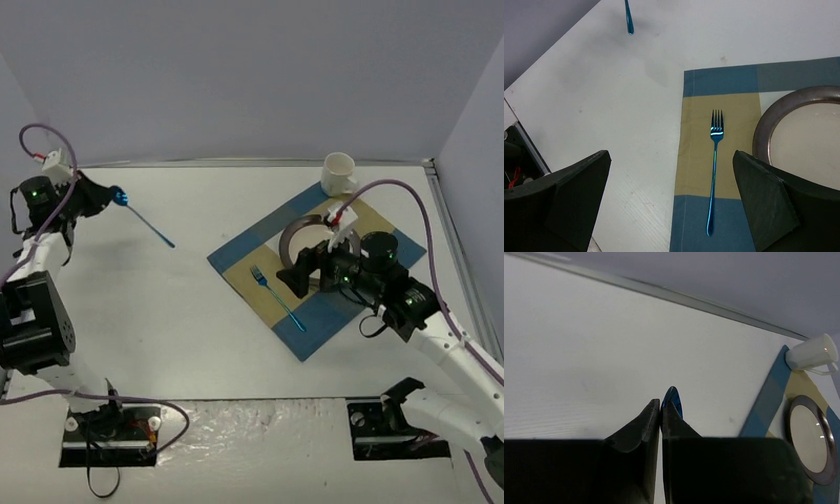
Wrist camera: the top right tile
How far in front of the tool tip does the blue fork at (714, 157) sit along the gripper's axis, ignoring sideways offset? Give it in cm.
11.6 centimeters.

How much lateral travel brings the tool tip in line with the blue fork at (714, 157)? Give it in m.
0.077 meters right.

